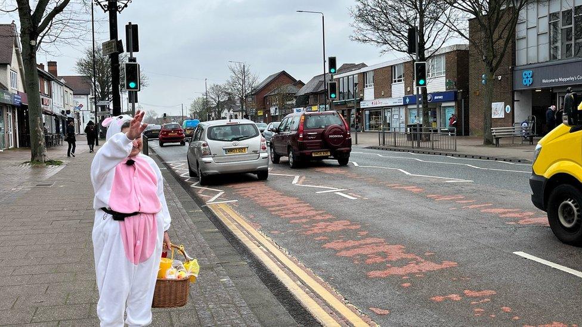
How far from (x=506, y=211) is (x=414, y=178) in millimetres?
4836

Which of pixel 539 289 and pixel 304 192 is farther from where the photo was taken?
pixel 304 192

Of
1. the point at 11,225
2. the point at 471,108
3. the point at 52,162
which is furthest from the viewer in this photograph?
the point at 471,108

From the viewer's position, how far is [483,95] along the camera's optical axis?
124 feet

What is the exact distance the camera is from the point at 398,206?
9680mm

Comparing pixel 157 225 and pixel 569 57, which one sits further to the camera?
pixel 569 57

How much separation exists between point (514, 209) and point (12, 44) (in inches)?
1455

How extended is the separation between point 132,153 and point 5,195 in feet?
32.1

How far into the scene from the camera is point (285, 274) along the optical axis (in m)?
5.78

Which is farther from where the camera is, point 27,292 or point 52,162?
point 52,162

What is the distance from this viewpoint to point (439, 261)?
6004mm

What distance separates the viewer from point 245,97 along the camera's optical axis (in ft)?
254

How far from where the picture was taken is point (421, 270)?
5.71 meters

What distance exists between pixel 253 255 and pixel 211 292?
171cm

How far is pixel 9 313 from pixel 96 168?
1.83 metres

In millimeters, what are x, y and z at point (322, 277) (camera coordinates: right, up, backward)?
(322, -1179, -5633)

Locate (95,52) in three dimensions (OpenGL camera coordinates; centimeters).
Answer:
(-2286, 1305, -6400)

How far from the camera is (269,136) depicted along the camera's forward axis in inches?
1070

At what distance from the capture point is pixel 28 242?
699 cm

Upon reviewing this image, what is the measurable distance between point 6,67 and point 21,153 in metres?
10.3

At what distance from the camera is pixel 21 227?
8.06 metres

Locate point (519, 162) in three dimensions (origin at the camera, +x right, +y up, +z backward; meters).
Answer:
(7.53, 0.04, -18.05)

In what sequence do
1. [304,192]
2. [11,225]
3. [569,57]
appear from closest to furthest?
[11,225], [304,192], [569,57]
